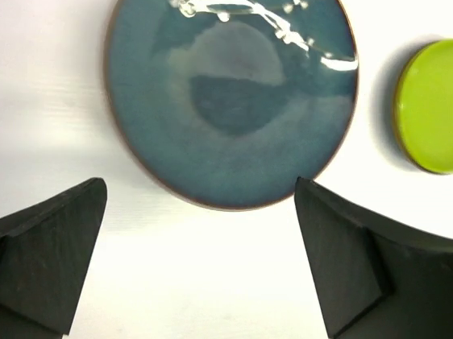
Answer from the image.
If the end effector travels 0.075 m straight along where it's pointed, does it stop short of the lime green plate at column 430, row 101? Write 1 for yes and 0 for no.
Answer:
1
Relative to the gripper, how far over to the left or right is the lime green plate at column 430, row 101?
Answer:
Relative to the jaws, the side-to-side position of the lime green plate at column 430, row 101 is 26 cm right.
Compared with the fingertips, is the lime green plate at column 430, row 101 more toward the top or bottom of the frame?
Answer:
The lime green plate at column 430, row 101 is nearer the top of the frame than the fingertips.
